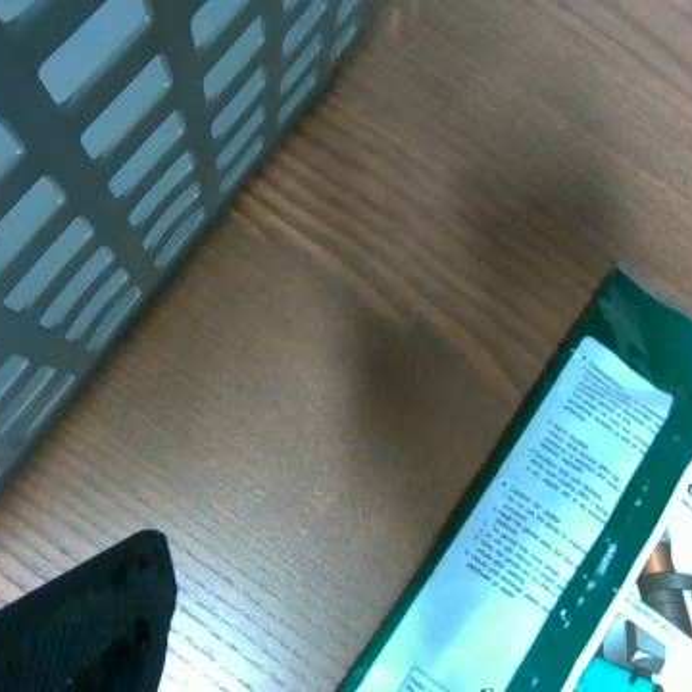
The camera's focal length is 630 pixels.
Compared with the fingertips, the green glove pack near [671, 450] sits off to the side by 105mm to the right.
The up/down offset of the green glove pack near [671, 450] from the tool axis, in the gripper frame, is 93mm down.
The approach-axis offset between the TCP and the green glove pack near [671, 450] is 161mm.
